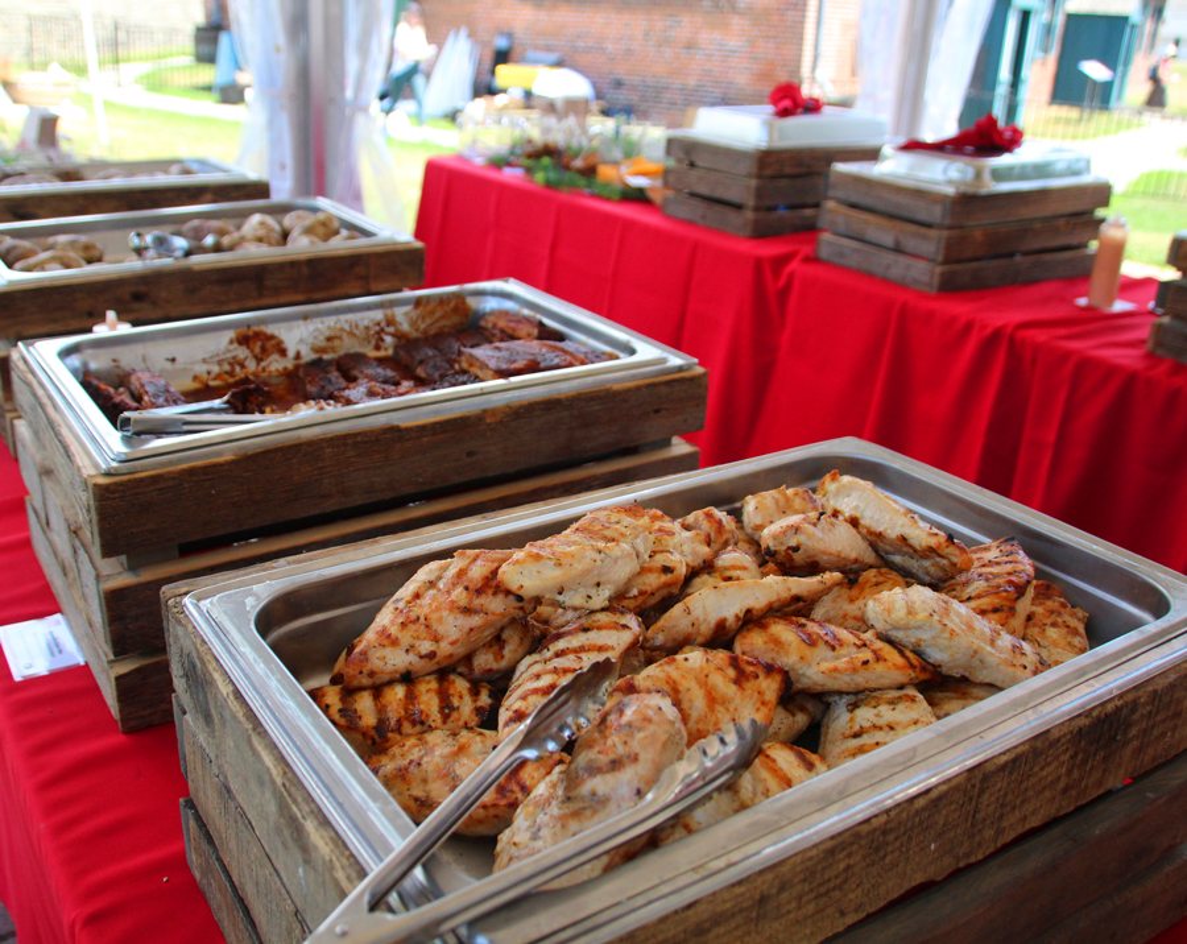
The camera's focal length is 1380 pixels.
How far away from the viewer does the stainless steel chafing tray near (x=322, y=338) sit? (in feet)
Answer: 4.5 ft
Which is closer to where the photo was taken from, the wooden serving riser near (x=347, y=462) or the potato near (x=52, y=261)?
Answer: the wooden serving riser
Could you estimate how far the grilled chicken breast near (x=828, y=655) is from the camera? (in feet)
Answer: 2.9 ft
